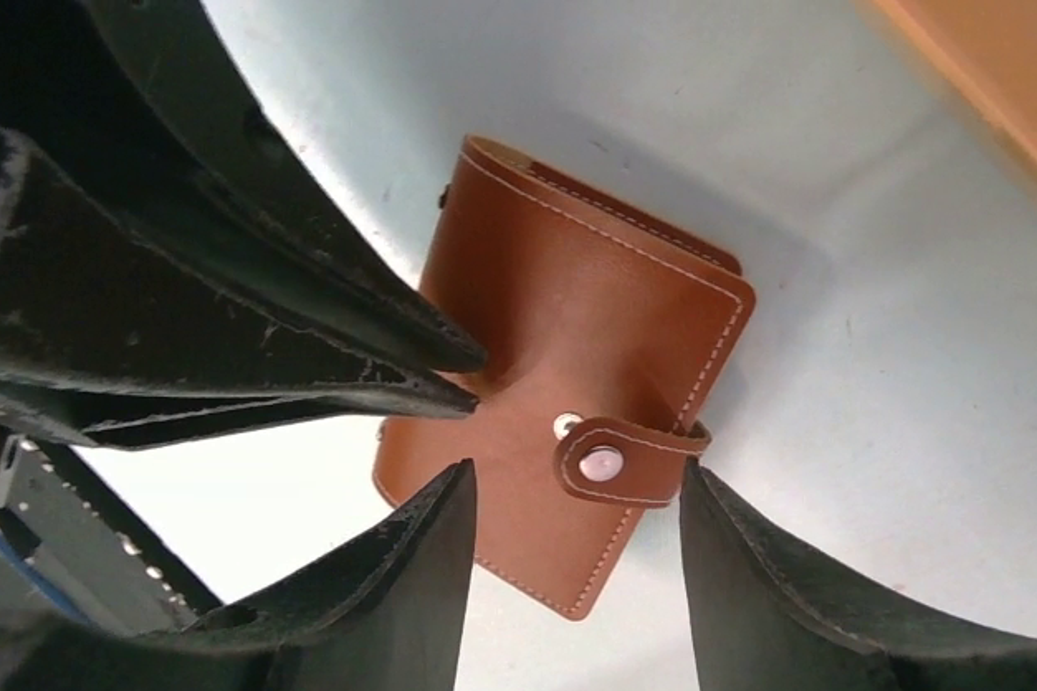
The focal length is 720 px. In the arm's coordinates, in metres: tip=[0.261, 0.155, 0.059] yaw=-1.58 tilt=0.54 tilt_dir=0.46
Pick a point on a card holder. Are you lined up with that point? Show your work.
Card holder: pixel (599, 298)
Going straight down, the gripper lands at: (590, 450)
Gap right in the picture: about -0.002 m
Gap up in the picture: about 0.031 m
Picture right, in the arm's axes = (cos(yaw), sin(yaw)) = (cos(-1.58), sin(-1.58)) = (-0.009, -1.000)
Picture up, in the arm's axes = (-sin(yaw), cos(yaw)) = (1.000, -0.009)
Move = gap right * picture right + gap up * picture up = -0.002 * (-0.009, -1.000) + 0.031 * (1.000, -0.009) = (0.031, 0.002) m
Target = tip + move = (0.261, 0.155) + (0.031, 0.002) = (0.292, 0.157) m
Distance to move = sqrt(0.031^2 + 0.002^2) = 0.031 m
Lined up (within 0.02 m)? 0.031 >= 0.02, so no
